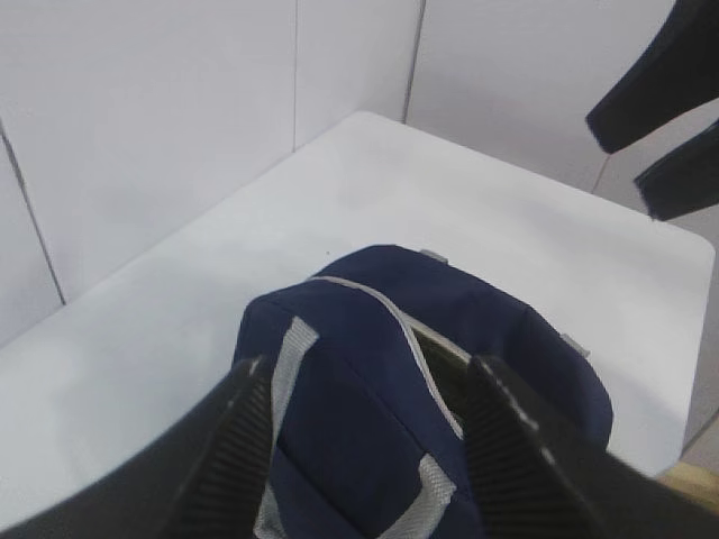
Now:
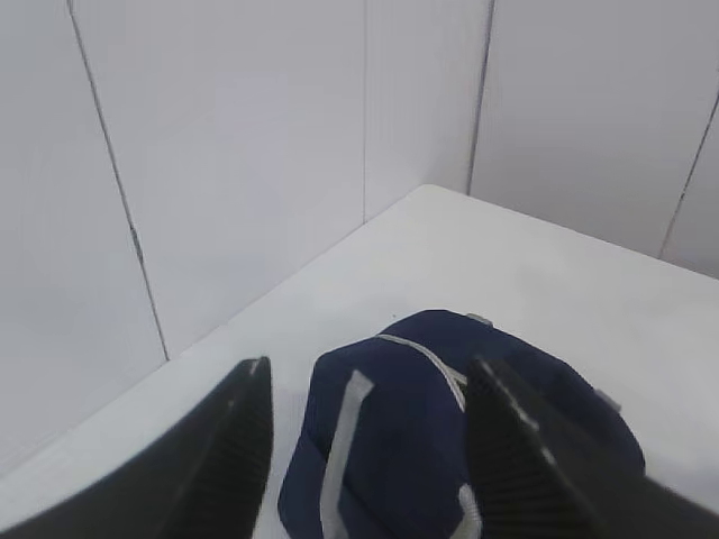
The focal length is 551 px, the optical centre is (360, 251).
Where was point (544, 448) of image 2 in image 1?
on the gripper
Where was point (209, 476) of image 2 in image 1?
on the gripper
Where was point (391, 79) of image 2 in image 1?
out of view
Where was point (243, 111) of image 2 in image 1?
out of view
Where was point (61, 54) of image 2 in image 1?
out of view
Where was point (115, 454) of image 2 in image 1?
out of view
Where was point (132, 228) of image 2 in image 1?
out of view
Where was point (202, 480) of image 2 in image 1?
on the gripper
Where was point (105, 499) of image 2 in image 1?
on the gripper
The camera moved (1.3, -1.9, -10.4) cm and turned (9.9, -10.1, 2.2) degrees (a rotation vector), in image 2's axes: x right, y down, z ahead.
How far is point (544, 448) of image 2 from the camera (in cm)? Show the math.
Match in image 1: it moves with the camera, so can't triangulate
Depth: about 8.1 cm
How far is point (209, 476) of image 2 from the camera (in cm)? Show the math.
Match in image 1: it moves with the camera, so can't triangulate
Depth: about 7.7 cm
